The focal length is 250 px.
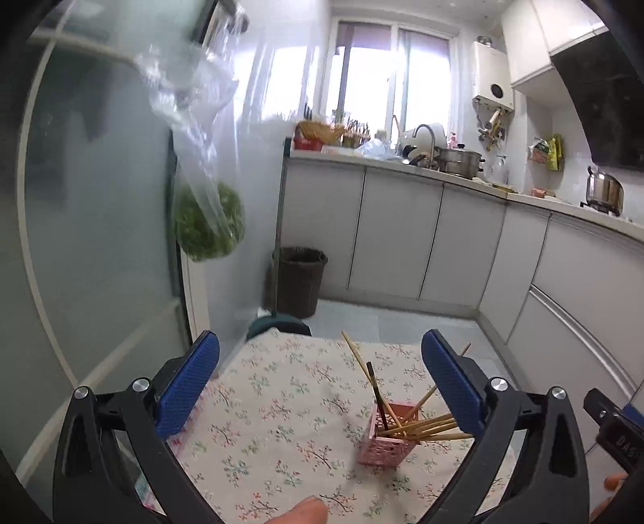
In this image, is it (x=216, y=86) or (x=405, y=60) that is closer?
(x=216, y=86)

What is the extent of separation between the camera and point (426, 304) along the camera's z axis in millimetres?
1326

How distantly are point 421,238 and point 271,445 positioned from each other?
1147mm

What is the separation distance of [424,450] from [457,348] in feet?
2.84

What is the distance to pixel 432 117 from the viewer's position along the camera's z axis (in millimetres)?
1570

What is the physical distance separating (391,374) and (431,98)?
2.00m

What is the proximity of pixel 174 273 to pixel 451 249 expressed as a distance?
1.25 metres

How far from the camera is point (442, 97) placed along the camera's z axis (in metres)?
1.49

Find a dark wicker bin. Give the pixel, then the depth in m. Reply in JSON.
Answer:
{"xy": [299, 280], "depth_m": 1.093}

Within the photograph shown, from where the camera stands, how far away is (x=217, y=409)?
37.5 cm

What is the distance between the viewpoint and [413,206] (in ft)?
3.81

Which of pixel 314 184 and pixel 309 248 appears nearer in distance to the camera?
pixel 314 184

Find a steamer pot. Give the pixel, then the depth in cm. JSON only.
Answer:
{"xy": [459, 161], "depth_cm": 120.4}

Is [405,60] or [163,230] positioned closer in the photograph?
[163,230]

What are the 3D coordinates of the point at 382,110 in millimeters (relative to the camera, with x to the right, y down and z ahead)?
(470, -1192, 1626)

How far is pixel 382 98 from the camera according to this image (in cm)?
159.4

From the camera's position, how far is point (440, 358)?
0.09m

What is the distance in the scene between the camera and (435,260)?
1.23 metres

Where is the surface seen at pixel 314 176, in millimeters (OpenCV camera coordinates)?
(-36, -434, 1190)
